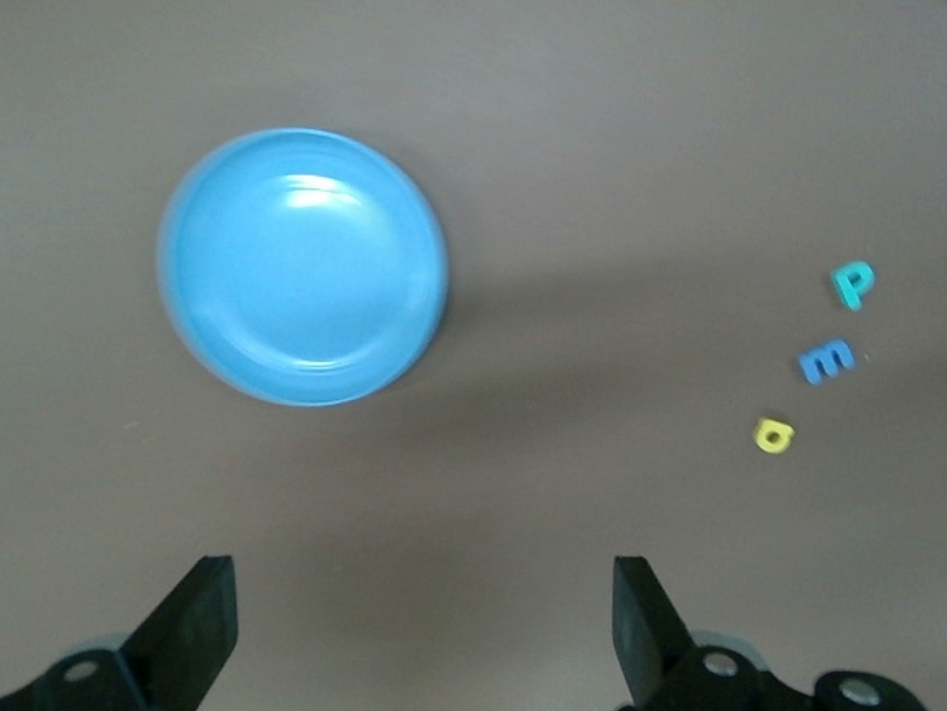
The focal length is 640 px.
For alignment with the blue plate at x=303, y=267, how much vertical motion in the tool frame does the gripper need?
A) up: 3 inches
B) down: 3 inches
A
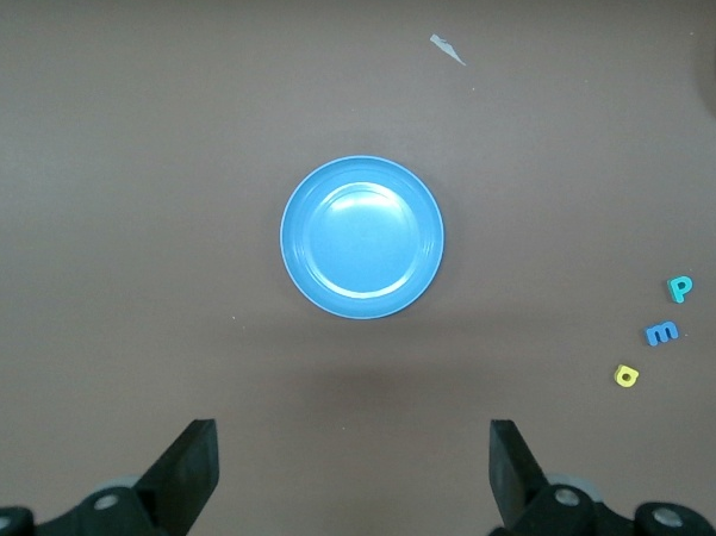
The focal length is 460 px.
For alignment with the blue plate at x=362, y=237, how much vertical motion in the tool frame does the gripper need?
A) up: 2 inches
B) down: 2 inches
A
